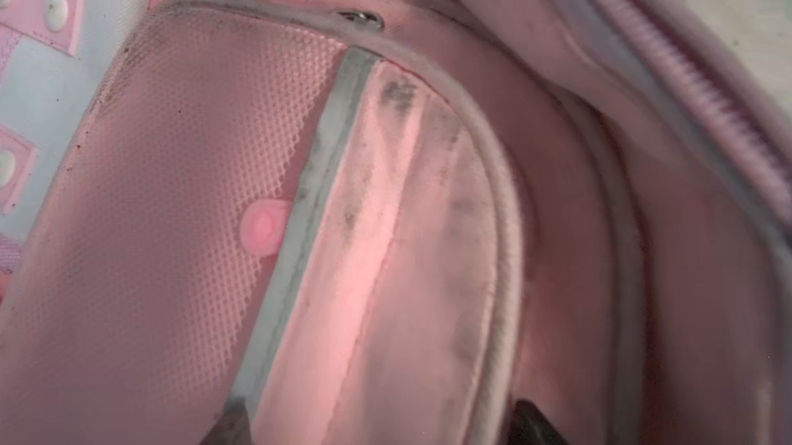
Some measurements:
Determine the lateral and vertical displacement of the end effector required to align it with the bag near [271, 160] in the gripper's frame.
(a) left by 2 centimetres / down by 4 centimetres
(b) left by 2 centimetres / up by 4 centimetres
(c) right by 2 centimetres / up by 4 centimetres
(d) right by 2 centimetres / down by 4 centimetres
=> (b) left by 2 centimetres / up by 4 centimetres
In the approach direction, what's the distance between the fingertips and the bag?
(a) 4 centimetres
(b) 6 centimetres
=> (a) 4 centimetres
